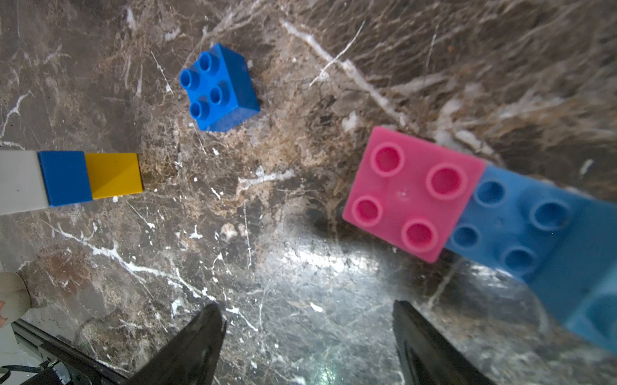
Input: If the image were spun a whole turn in its own plane, would the studded blue brick at pixel (217, 84) lie to the right or left of the red lego block at pixel (416, 179)?
Options: right | left
Output: left
Input: With a horizontal ruler's zero at the left edge of the photo, which has the larger reading, the small blue brick at pixel (63, 165) or the red lego block at pixel (416, 179)?
Options: the red lego block | the small blue brick
Output: the red lego block
Input: Should an alarm that triggers when the small blue brick at pixel (63, 165) is right of the gripper in the camera view stay silent?
Options: no | yes
Output: yes
Input: A stop to keep the studded blue brick at pixel (217, 84) from being dragged toward the gripper should go on which side of the studded blue brick at pixel (217, 84), right or left, in the camera's view?
Options: left | right
Output: right
Input: For which would a laser rangefinder at the camera measure a longer light flight time: the studded blue brick at pixel (217, 84) or the red lego block at pixel (416, 179)?
Options: the studded blue brick | the red lego block
Output: the studded blue brick
Input: At a constant speed, which of the red lego block at pixel (416, 179) or the studded blue brick at pixel (217, 84) would the camera reach later if heading straight for it?
Options: the studded blue brick | the red lego block
Output: the studded blue brick
